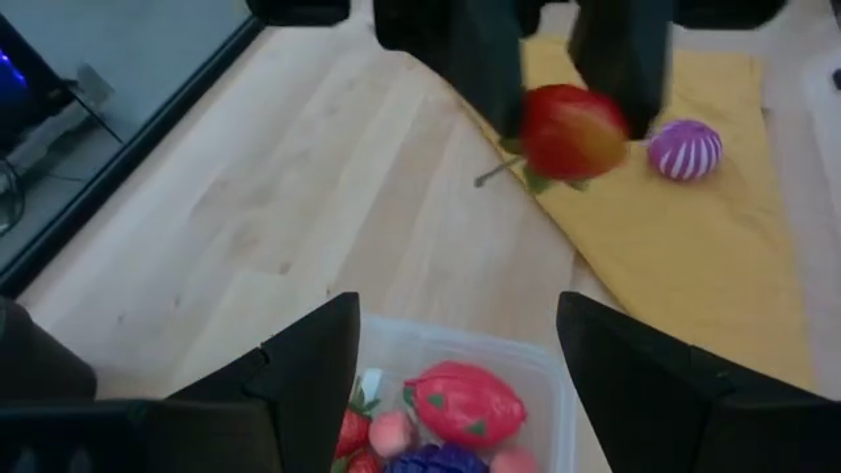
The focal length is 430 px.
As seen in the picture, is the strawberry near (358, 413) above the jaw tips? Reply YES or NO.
NO

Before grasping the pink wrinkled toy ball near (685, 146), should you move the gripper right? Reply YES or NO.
YES

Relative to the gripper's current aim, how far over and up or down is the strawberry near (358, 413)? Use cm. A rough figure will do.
left 5, down 15

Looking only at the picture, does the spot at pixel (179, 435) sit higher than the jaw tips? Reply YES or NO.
NO

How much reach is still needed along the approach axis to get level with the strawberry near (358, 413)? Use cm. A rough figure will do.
13

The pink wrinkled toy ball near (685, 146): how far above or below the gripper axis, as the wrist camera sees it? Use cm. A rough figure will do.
up 1

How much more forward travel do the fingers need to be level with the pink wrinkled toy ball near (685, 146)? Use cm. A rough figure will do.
25

